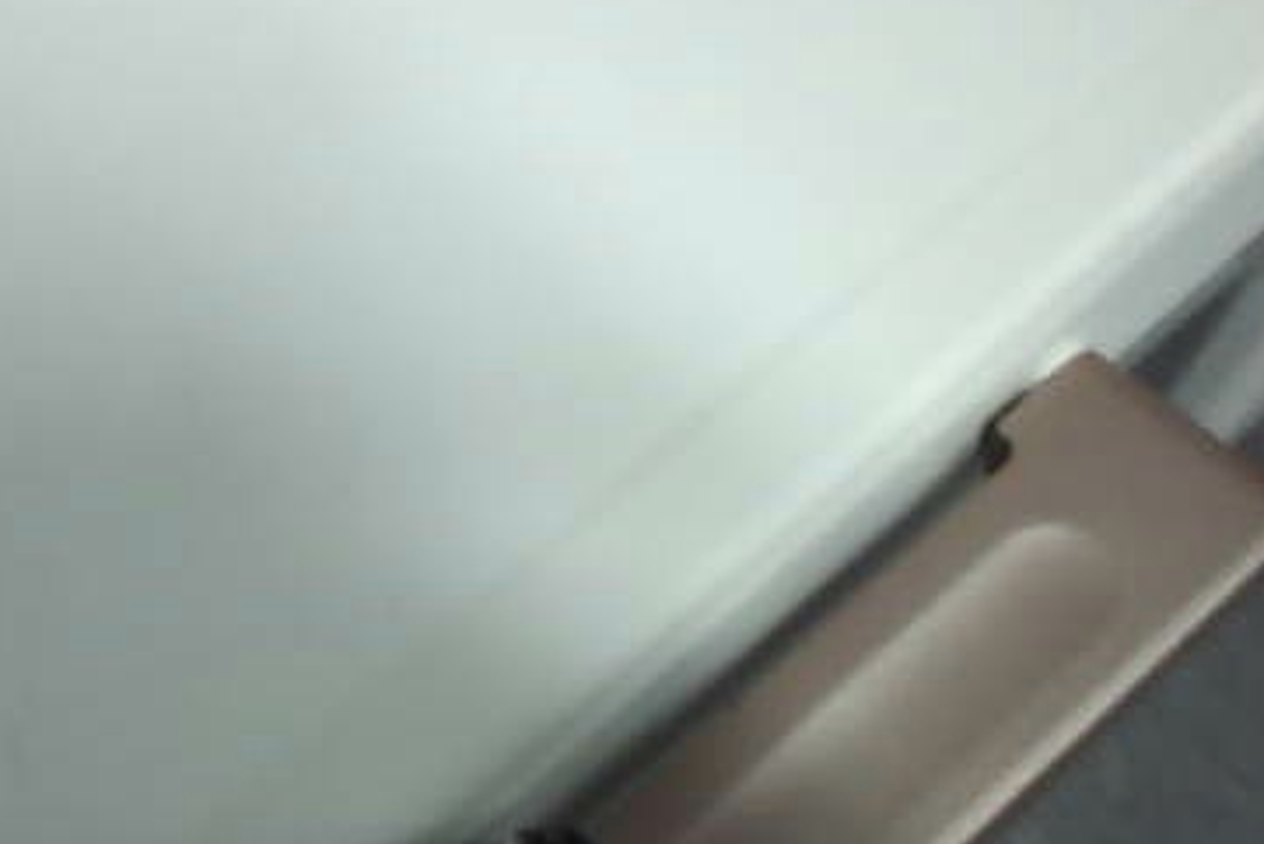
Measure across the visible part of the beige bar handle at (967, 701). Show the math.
Real size ≈ 2.1 cm
Endpoints: (859, 590), (1040, 775)
Size in pixels = √((1040 - 859)² + (775 - 590)²) = 259 px
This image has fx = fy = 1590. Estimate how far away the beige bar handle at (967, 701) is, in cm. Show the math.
Distance from the camera = focal length × real size / size in pixels = 1590 × 2.1 / 259 = 12.9 cm
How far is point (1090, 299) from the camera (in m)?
0.140
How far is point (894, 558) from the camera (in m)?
0.138
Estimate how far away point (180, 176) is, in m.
0.150
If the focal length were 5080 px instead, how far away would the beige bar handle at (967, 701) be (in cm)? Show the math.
Distance from the camera = focal length × real size / size in pixels = 5080 × 2.1 / 259 = 41.2 cm
